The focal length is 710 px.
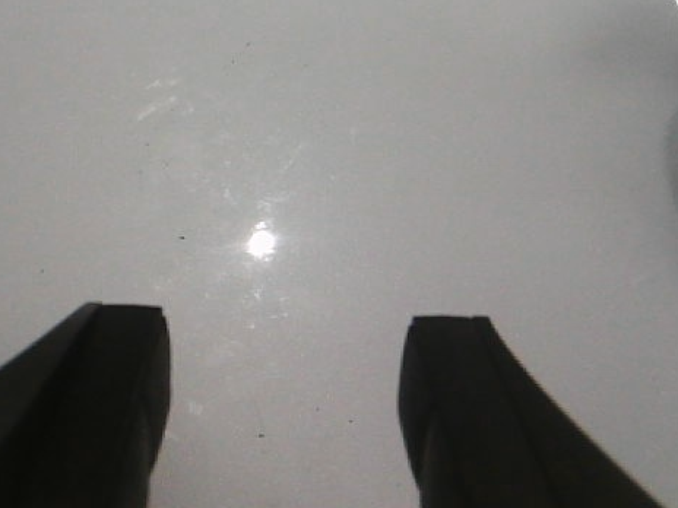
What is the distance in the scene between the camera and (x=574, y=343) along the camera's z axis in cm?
34.8

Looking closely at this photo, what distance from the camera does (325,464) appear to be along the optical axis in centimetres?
31.9

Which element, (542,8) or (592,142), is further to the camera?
(542,8)

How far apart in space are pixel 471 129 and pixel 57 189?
0.779 feet

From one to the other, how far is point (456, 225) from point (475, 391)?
0.289 metres

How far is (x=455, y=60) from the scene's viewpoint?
1.450 ft

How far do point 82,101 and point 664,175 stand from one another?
1.102 feet

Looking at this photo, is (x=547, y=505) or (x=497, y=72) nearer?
(x=547, y=505)

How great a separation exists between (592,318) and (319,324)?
0.129 metres

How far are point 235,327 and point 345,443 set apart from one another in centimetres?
7.6

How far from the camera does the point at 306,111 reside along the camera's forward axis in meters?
0.421

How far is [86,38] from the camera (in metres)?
0.455

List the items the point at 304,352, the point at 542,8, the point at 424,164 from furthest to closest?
the point at 542,8, the point at 424,164, the point at 304,352

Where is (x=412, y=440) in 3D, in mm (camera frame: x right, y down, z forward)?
(11, 27, 110)

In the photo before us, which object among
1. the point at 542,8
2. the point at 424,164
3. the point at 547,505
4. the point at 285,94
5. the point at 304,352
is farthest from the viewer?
the point at 542,8

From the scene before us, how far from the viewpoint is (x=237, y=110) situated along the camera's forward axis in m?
0.422

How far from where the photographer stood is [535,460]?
86 millimetres

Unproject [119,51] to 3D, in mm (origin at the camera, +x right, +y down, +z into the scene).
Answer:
(-142, -131, 448)

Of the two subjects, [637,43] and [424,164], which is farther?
[637,43]

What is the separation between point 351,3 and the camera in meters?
0.470

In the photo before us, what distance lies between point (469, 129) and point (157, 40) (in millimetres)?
209

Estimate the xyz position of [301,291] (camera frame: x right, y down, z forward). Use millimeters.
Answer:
(-19, 19, 361)

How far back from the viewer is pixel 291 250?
0.373 meters
